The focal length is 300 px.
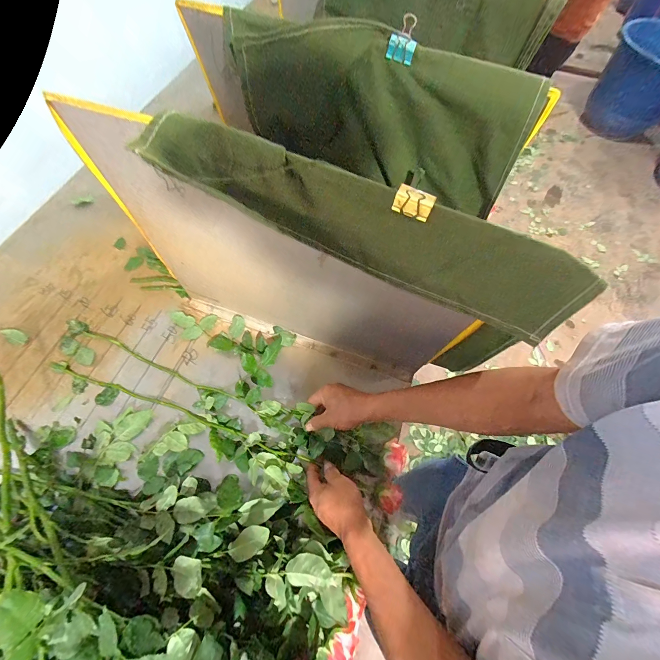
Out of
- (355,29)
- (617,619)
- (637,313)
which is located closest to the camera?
(617,619)

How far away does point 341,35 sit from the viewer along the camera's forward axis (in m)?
0.370

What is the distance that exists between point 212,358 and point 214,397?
81mm

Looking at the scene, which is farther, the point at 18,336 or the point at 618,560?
the point at 18,336

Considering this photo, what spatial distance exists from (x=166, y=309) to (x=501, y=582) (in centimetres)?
67.7

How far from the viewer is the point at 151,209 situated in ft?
1.355

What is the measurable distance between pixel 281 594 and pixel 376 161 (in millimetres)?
664

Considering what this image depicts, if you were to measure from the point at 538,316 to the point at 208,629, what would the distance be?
510 mm

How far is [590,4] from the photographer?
0.987 meters

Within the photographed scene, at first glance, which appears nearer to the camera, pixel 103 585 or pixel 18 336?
pixel 103 585

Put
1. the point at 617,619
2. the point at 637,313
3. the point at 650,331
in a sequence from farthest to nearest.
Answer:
the point at 637,313, the point at 650,331, the point at 617,619

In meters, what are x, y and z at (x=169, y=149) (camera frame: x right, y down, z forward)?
(-0.140, -0.158, 0.264)

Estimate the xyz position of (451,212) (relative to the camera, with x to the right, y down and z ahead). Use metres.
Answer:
(0.103, -0.100, 0.257)

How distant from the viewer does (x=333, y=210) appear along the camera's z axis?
0.287 m

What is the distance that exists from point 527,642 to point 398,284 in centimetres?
29.5

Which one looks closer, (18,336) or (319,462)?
(319,462)

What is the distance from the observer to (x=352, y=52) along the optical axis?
1.257 ft

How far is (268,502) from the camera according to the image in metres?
0.461

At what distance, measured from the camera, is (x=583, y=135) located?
6.234 ft

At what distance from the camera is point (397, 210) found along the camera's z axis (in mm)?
273

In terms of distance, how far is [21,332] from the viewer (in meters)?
0.597

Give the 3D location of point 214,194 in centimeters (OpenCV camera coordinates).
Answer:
(-10.5, -12.3, 27.4)

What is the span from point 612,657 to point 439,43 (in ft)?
2.937
